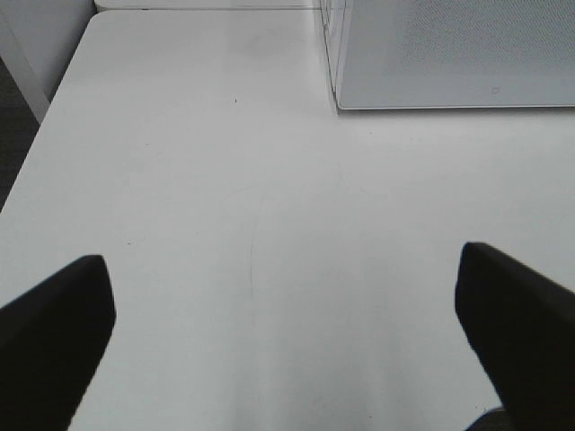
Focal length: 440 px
20 cm forward along the gripper axis — would that still leave it short of the microwave seen at (400, 54)?
A. Yes B. No
A.

I need to point straight at the microwave seen at (400, 54). How much left/right, how much up/down?
A. 12.6 cm right; 4.5 cm up B. 12.6 cm right; 4.5 cm down C. 12.6 cm left; 4.5 cm up D. 12.6 cm left; 4.5 cm down
A.

